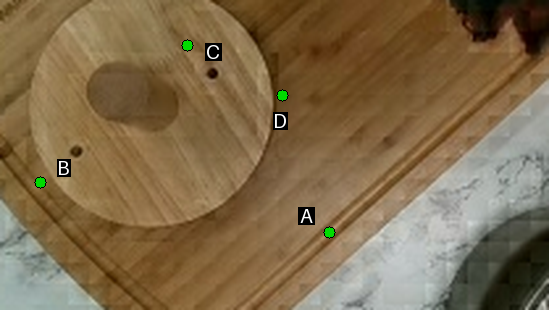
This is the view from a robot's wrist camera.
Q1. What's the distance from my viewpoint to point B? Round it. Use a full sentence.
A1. As far as I can tell, point B is 52 centimetres from the camera.

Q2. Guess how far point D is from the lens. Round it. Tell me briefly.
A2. The depth of point D is 50 centimetres.

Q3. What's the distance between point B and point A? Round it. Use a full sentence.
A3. The straight-line distance between point B and point A is 18 centimetres.

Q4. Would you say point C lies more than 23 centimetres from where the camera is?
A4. Yes

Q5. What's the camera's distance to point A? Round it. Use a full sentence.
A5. The distance from the camera to point A is 50 centimetres.

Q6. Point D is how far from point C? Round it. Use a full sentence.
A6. Going straight from point C to point D covers 6 centimetres.

